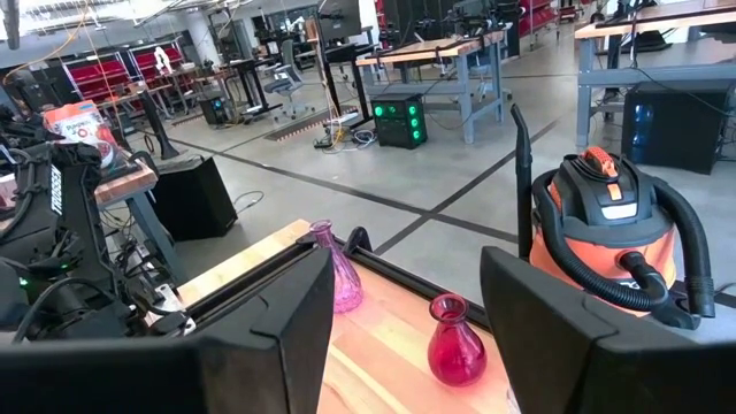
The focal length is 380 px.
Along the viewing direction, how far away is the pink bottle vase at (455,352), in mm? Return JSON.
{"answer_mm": 425}
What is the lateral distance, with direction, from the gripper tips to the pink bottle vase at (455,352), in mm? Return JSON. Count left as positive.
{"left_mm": -91}
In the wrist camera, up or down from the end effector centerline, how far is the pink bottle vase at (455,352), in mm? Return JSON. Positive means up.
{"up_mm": -251}
